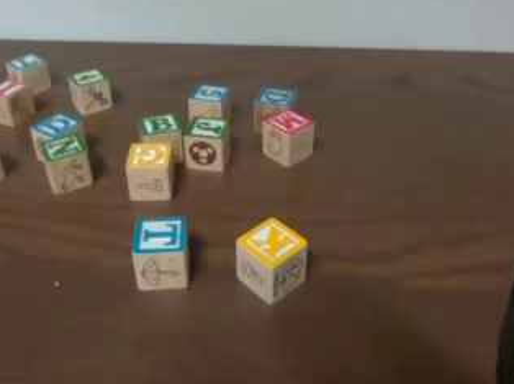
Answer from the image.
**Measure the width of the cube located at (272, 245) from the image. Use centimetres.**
roughly 4.4 cm

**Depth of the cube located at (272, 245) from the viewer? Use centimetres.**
roughly 30.0 cm

